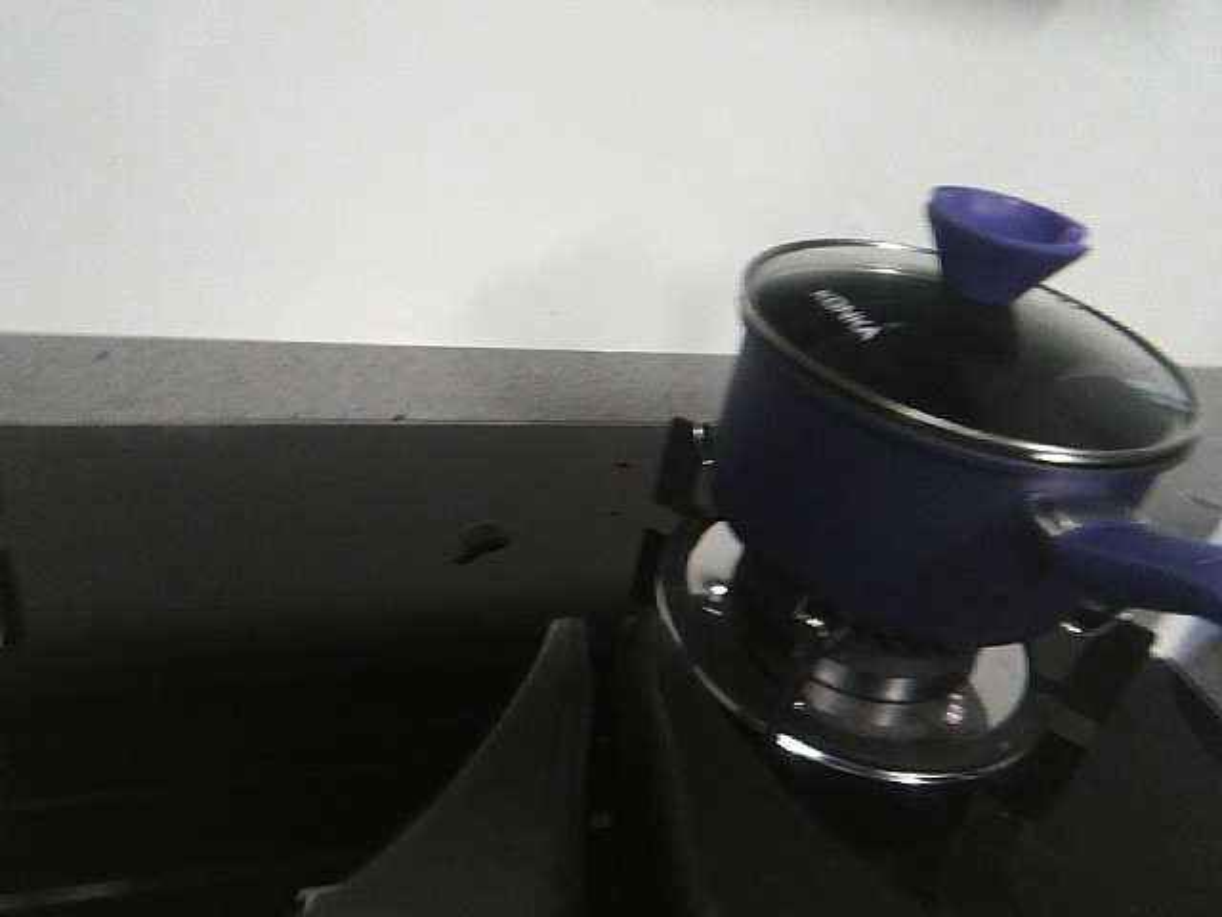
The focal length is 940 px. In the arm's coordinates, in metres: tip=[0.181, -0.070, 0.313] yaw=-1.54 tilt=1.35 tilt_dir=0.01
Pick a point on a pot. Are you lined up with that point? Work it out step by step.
Pot: pixel (898, 480)
Where the gripper would land if it went straight down: below the picture
Error right in the picture ~ 0.103 m
Error up in the picture ~ 0.161 m
Picture right, in the arm's axes = (cos(yaw), sin(yaw)) = (cos(-1.54), sin(-1.54)) = (0.031, -1.000)
Picture up, in the arm's axes = (-sin(yaw), cos(yaw)) = (1.000, 0.031)
Move = error right * picture right + error up * picture up = 0.103 * (0.031, -1.000) + 0.161 * (1.000, 0.031) = (0.164, -0.098) m
Goal = tip + move = (0.181, -0.070) + (0.164, -0.098) = (0.345, -0.168) m
Length of the move = sqrt(0.164**2 + (-0.098)**2) = 0.191 m
Lined up (within 0.02 m)? 0.191 >= 0.02, so no
